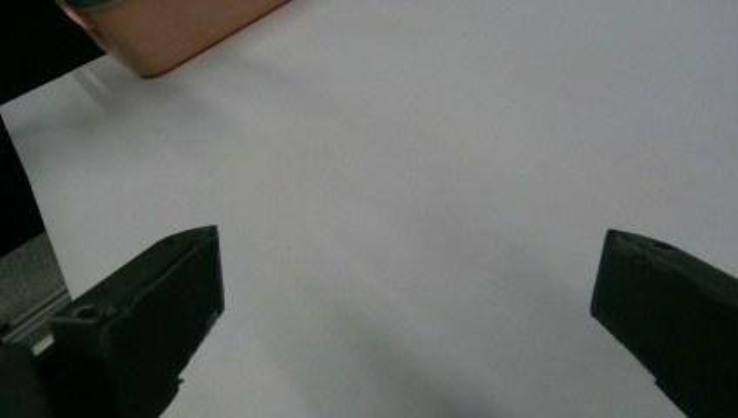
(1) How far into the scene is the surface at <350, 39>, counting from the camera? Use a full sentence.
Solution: The distance between the lens and the surface at <350, 39> is 35 centimeters.
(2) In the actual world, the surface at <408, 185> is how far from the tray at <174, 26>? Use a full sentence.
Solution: The distance separating the surface at <408, 185> and the tray at <174, 26> is roughly 32 centimeters.
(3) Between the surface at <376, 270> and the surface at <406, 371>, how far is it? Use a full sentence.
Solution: The surface at <376, 270> lies at a distance from the surface at <406, 371> of about 5 centimeters.
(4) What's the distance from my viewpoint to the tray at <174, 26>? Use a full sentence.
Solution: The camera is separated from the tray at <174, 26> by 37 centimeters.
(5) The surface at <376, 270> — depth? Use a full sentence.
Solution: The range from the camera to the surface at <376, 270> is 19 centimeters.
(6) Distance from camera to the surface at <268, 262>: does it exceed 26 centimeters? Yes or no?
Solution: no
